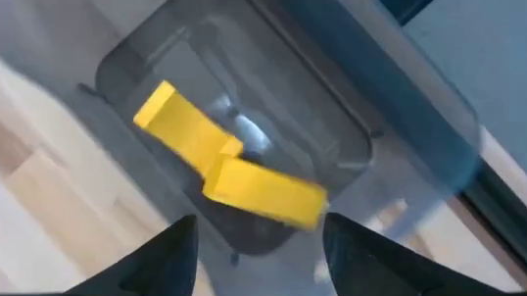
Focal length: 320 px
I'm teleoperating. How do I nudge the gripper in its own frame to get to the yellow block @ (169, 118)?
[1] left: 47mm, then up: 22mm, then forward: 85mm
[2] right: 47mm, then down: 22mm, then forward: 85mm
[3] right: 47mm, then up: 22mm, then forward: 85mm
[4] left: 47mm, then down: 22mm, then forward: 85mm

1

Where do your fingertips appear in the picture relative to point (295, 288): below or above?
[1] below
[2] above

2

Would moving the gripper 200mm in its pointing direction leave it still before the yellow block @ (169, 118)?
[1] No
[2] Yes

1

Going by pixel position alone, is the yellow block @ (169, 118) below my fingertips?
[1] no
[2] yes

1

